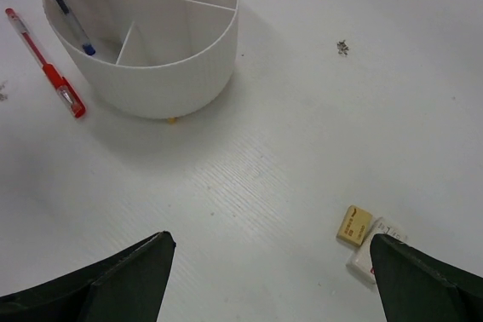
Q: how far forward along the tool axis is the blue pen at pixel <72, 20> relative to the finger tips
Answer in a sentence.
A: The approach-axis offset between the TCP and the blue pen at pixel <72, 20> is 19.7 cm.
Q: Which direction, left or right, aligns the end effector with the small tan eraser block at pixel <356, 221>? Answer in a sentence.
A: The side of the gripper that the small tan eraser block at pixel <356, 221> is on is the right.
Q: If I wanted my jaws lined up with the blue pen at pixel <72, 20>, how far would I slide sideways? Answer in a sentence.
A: For the fingers to line up with the blue pen at pixel <72, 20>, the hand should shift 16.0 cm left.
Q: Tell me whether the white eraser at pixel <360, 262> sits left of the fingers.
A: No.
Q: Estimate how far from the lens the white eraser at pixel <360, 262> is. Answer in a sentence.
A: The white eraser at pixel <360, 262> lies at roughly 29.3 cm from the camera.
